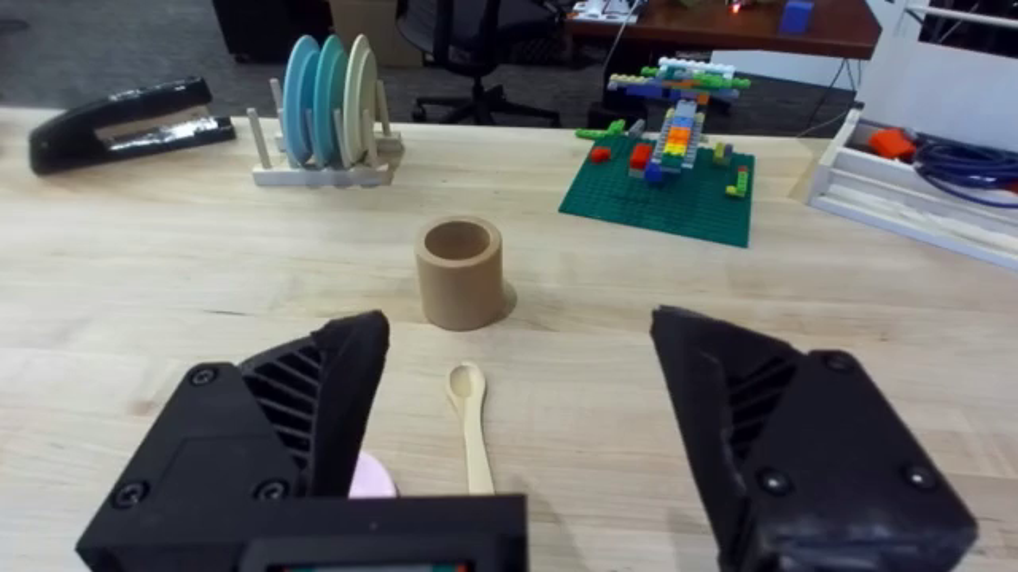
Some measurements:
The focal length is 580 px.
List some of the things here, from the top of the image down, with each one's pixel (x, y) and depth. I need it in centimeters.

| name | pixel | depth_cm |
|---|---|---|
| black office chair | [463, 37] | 195.2 |
| blue plate | [301, 72] | 48.9 |
| blue plate | [331, 72] | 49.3 |
| colorful lego model | [689, 85] | 50.0 |
| black stapler | [172, 115] | 58.7 |
| colorful lego model | [722, 151] | 57.2 |
| dark blue cable | [942, 164] | 47.9 |
| green lego baseplate | [694, 202] | 52.0 |
| brown cylindrical cup | [458, 259] | 41.7 |
| wooden spoon | [466, 390] | 36.2 |
| pink plate | [371, 480] | 30.6 |

